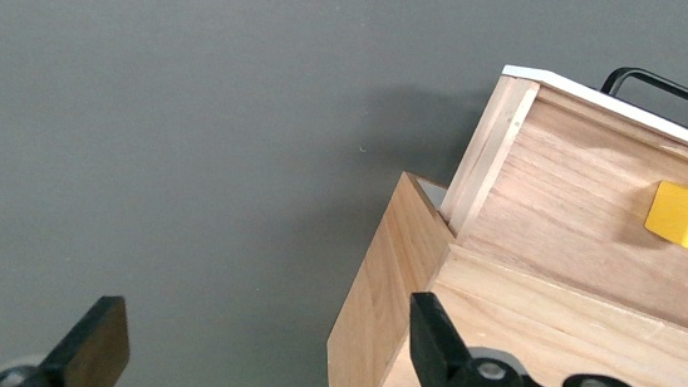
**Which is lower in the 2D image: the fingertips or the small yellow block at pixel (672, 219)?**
The fingertips are lower in the 2D image.

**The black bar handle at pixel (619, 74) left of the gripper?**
no

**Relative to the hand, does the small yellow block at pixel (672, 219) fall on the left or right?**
Right, no doubt.

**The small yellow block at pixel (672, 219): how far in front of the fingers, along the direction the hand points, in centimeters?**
Approximately 26.0 cm.

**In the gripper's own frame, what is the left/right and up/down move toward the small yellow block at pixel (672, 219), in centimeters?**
You'd move 33.7 cm right and 2.8 cm down.

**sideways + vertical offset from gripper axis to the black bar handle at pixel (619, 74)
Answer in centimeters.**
It's 27.7 cm right and 9.7 cm up.

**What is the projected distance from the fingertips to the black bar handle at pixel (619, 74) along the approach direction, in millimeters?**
251 mm forward.

